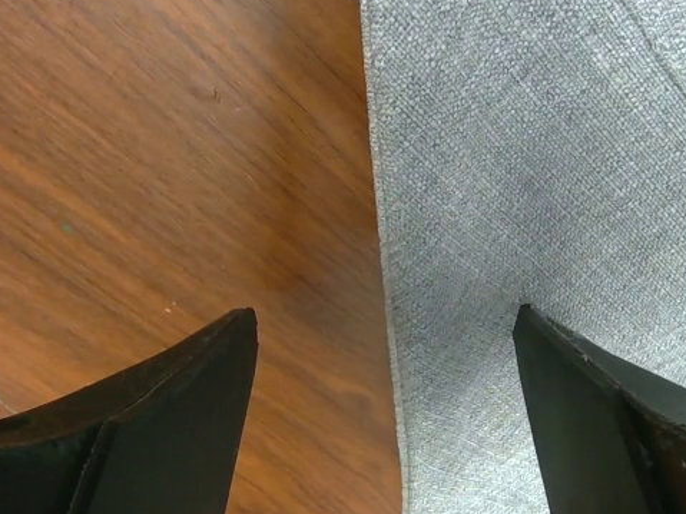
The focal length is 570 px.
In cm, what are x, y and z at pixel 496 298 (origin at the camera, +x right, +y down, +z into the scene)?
(4.0, 1.1, 14.5)

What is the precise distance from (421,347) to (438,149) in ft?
0.19

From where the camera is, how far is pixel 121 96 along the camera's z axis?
0.454 feet

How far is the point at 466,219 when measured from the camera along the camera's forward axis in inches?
5.26

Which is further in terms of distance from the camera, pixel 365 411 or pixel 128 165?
pixel 365 411

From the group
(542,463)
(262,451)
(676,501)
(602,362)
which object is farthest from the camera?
(262,451)

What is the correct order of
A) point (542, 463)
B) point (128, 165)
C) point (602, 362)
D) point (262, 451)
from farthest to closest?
point (262, 451)
point (128, 165)
point (542, 463)
point (602, 362)

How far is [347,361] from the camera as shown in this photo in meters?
0.18

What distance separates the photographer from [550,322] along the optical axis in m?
0.13

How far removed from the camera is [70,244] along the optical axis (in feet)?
0.54

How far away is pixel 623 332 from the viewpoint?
0.478 feet

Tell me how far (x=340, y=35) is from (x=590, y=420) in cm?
9.2

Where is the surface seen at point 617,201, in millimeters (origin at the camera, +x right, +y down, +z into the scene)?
(65, -13, 127)

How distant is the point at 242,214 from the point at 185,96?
0.03 m

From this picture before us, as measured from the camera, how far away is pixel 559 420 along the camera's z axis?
10.9 cm

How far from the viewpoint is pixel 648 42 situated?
0.11 meters

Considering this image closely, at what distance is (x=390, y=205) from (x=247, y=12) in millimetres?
53

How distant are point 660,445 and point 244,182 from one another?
0.362 feet

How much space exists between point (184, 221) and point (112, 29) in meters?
0.05

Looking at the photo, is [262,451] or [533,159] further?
[262,451]

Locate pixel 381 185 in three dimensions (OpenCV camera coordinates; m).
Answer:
(0.009, -0.017, 0.133)

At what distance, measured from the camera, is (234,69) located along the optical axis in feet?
0.43
